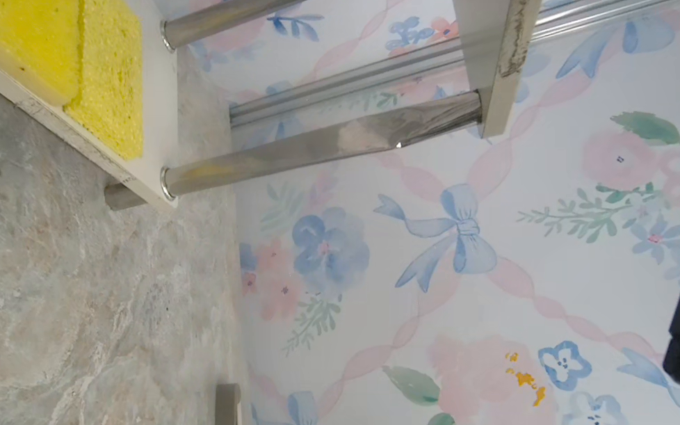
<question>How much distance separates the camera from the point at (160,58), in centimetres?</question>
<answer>Around 45.8 cm.</answer>
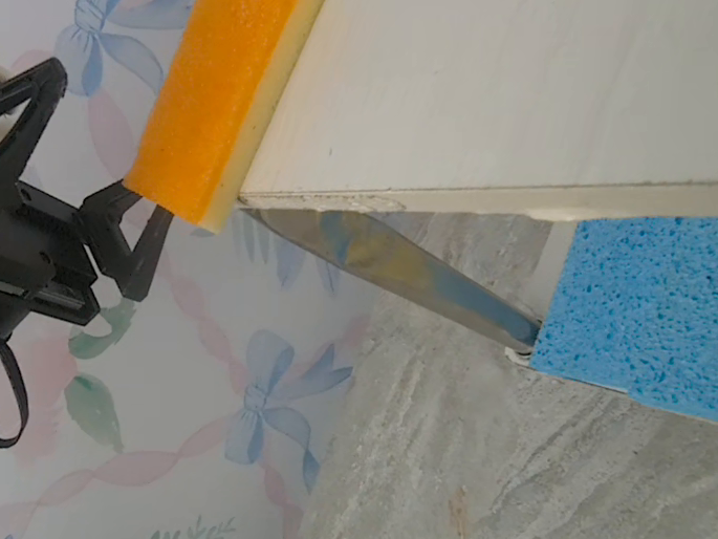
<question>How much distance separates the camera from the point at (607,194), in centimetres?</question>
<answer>Around 18.6 cm.</answer>
